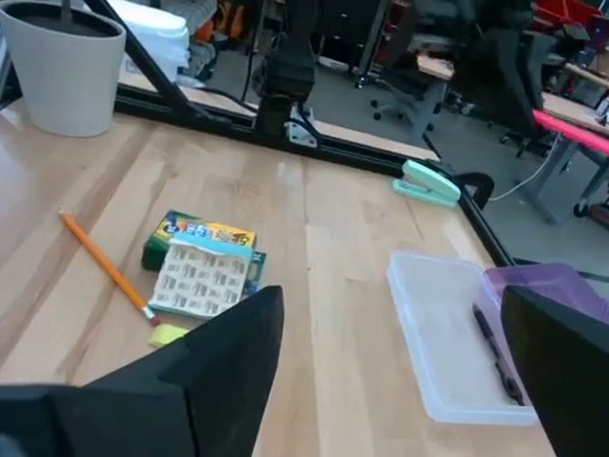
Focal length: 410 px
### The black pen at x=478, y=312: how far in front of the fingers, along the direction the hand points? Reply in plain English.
The approach depth from the fingertips to the black pen at x=478, y=312 is about 341 mm.

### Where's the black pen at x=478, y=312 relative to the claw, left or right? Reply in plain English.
To reach the black pen at x=478, y=312, the hand has to go right.

